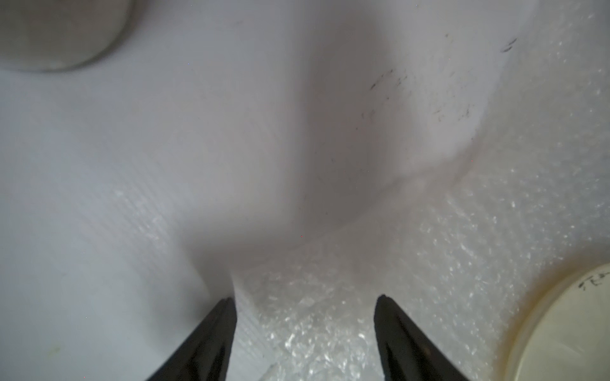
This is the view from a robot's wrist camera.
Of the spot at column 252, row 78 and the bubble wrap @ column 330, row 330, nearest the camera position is the spot at column 252, row 78.
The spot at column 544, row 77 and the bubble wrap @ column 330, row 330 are 199mm apart.
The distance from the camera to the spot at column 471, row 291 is 139mm.
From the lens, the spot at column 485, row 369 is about 148mm away.
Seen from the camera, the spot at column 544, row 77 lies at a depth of 137mm.
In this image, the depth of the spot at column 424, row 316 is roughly 134mm.
